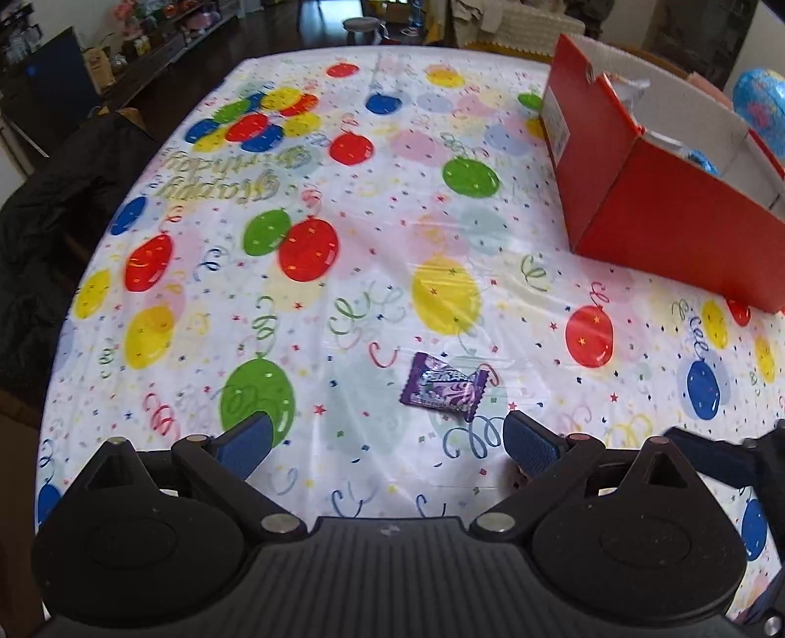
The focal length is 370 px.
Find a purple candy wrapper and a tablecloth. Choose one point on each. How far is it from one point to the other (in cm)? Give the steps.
Purple candy wrapper: pixel (444, 386), depth ≈ 18.9 cm
Tablecloth: pixel (344, 295), depth ≈ 21.5 cm
Difference across the image ≈ 7.5 cm
Depth difference = 21.5 − 18.9 = 2.6 cm
Total distance = √(difference across the image² + depth difference²) = √(7.5² + 2.6²) = 7.9 cm
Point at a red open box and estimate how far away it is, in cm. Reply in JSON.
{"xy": [663, 197], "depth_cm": 16.4}
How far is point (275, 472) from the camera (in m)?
0.168
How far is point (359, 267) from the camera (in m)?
0.224
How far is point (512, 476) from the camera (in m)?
0.168
